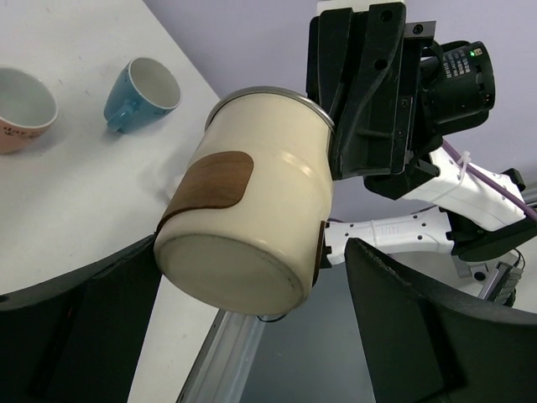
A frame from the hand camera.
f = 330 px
If the salmon-pink mug slid steadily rightward across the picture while the light blue cup stayed put, would their side-to-side gap shrink at first? Yes
If a tool sweeps the salmon-pink mug leftward in the camera image, does the salmon-pink mug get closer to the light blue cup? No
